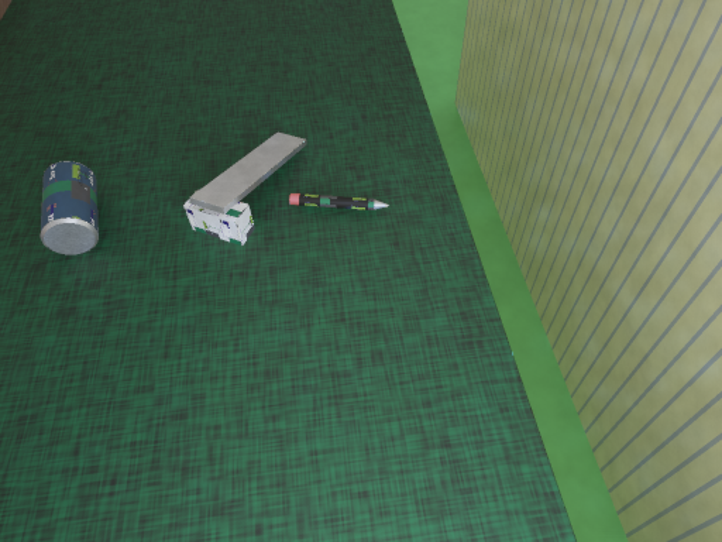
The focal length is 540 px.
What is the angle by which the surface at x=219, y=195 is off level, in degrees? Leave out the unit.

14

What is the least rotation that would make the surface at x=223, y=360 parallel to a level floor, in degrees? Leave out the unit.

0

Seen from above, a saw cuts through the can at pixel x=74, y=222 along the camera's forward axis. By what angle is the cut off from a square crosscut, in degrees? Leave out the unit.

72

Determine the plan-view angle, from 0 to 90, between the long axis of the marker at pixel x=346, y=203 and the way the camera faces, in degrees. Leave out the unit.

81

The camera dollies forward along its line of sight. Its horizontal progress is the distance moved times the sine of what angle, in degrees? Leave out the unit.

38

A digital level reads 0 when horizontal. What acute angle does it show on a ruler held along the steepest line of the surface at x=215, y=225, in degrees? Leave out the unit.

90

